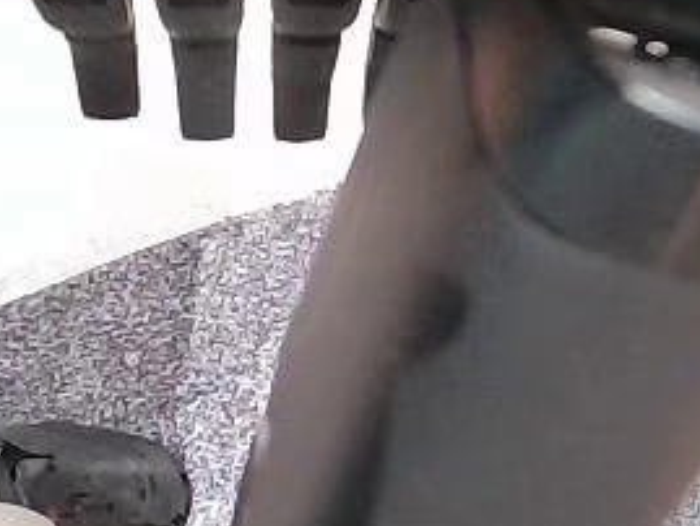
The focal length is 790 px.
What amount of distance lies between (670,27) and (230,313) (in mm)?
483

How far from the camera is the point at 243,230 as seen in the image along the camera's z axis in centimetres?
53.9

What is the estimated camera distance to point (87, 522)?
44.6 cm

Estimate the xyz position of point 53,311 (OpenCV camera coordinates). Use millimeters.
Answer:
(-189, 31, 494)

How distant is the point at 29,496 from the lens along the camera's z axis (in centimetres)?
42.4

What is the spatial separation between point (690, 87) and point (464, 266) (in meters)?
0.02

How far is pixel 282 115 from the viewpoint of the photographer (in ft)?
0.60

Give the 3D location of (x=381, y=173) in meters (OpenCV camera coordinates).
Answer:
(0.002, -0.007, 0.062)

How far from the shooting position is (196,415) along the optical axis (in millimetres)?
507

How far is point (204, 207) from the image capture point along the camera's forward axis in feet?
1.75

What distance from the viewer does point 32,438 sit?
0.45m

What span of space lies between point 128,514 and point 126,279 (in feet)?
0.46

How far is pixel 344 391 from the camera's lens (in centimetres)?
6.2

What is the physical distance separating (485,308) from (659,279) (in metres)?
0.01

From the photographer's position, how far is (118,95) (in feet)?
0.54

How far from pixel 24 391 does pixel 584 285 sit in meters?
0.49

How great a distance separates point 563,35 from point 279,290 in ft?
1.62

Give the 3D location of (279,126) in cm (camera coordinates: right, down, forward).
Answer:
(-1.7, -3.3, 18.6)
